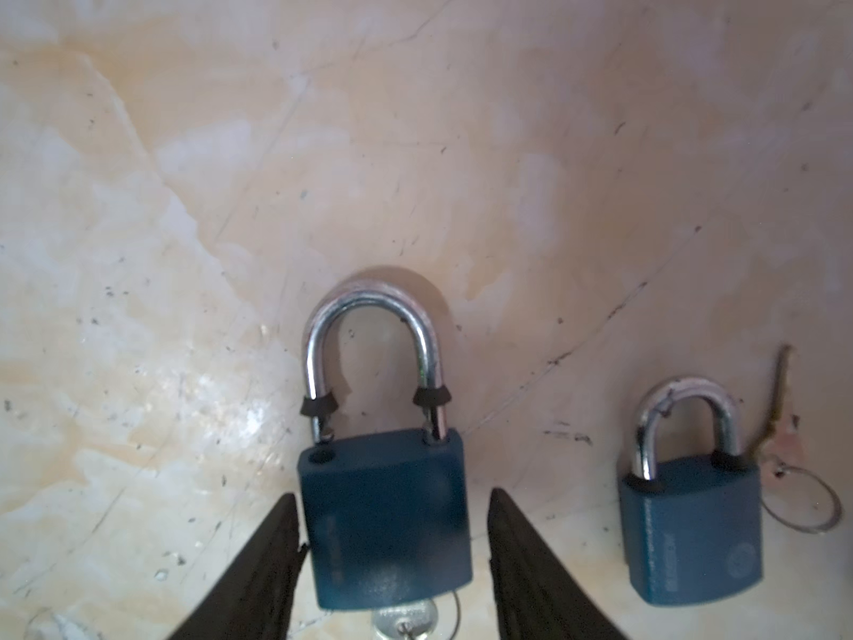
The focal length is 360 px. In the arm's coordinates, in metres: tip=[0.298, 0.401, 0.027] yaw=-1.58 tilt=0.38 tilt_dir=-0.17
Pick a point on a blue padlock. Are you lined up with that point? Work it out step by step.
Blue padlock: at (383, 516)
Going straight down, the gripper lands at: (385, 517)
Offset right in the picture ≈ -0.001 m
Offset up in the picture ≈ 0.002 m
Picture right, in the arm's axes = (cos(yaw), sin(yaw)) = (cos(-1.58), sin(-1.58)) = (-0.009, -1.000)
Picture up, in the arm's axes = (-sin(yaw), cos(yaw)) = (1.000, -0.009)
Move = offset right · picture right + offset up · picture up = -0.001 · (-0.009, -1.000) + 0.002 · (1.000, -0.009) = (0.002, 0.001) m
Target = tip + move = (0.298, 0.401) + (0.002, 0.001) = (0.300, 0.402) m
Distance to move = √(0.002² + 0.001²) = 0.002 m
Lined up (within 0.02 m)? 0.002 < 0.02, so yes
